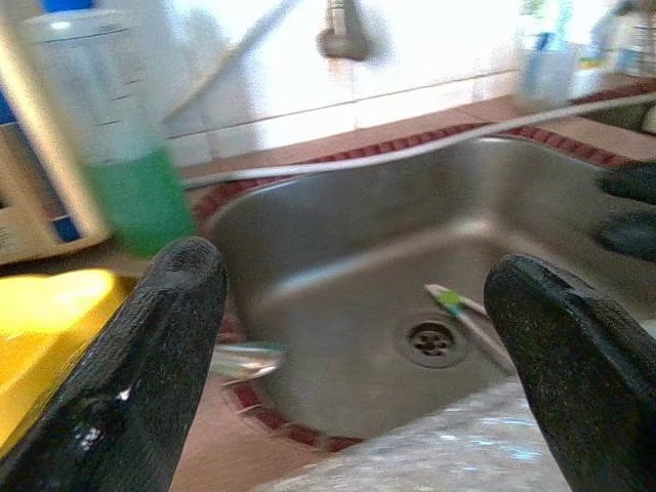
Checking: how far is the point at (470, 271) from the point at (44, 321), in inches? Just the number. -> 17.9
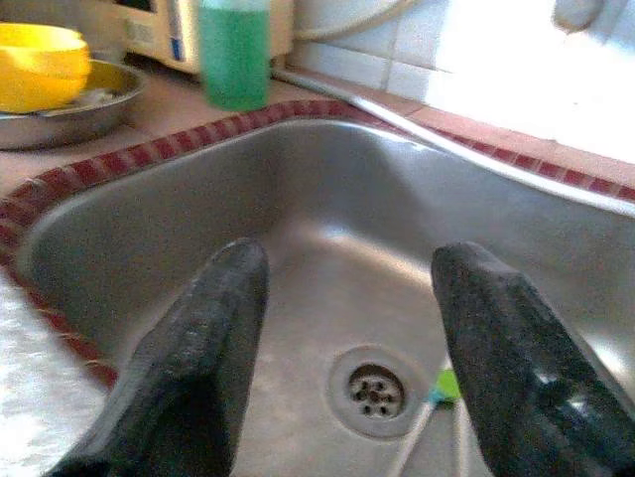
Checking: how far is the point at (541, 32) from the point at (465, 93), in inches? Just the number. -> 3.2
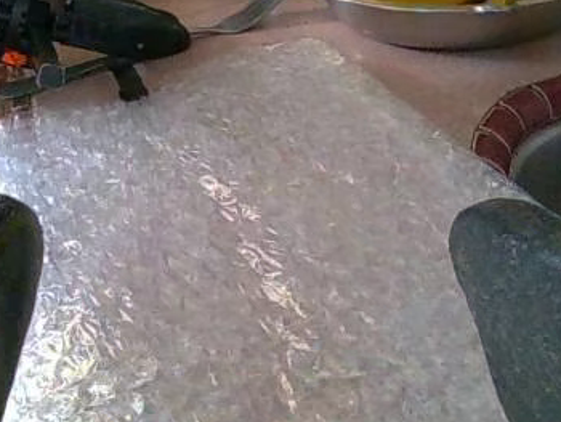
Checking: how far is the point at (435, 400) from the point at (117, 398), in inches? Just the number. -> 3.1
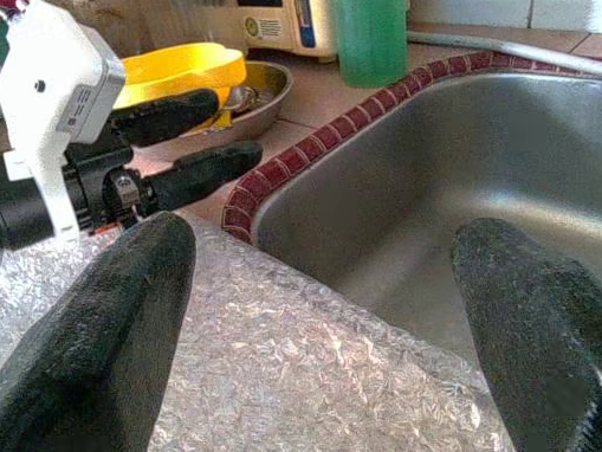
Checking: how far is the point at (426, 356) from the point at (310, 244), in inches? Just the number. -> 8.1
